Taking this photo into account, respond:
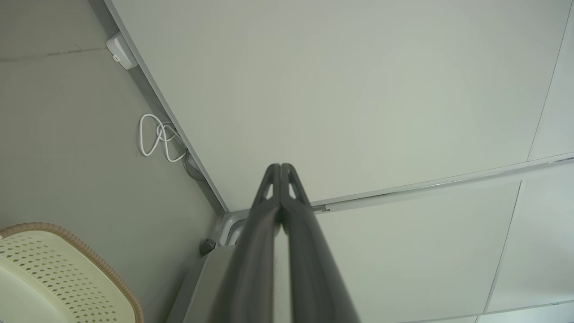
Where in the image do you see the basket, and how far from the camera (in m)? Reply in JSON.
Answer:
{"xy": [54, 273], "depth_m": 0.344}

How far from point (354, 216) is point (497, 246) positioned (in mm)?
692

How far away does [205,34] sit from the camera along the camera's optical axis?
599mm

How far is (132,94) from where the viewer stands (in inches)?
26.34

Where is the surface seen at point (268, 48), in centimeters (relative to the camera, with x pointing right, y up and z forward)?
(-5.2, 29.9, 61.1)

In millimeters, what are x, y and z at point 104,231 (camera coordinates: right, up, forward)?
(-433, -181, 503)

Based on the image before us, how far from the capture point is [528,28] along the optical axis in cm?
53.7

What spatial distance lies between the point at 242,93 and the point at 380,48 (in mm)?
416

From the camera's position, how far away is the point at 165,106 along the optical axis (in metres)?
0.710

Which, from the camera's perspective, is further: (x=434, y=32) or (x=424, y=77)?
(x=424, y=77)

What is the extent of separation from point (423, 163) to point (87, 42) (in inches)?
43.04

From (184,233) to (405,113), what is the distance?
2.770 ft

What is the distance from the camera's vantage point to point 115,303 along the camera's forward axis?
1.224 ft

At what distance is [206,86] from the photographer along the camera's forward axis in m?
0.675

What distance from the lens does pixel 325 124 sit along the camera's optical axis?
72.3 centimetres

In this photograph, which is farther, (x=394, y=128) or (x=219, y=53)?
(x=394, y=128)

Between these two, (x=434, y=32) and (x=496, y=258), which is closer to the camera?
(x=434, y=32)

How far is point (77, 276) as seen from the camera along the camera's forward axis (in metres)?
0.347
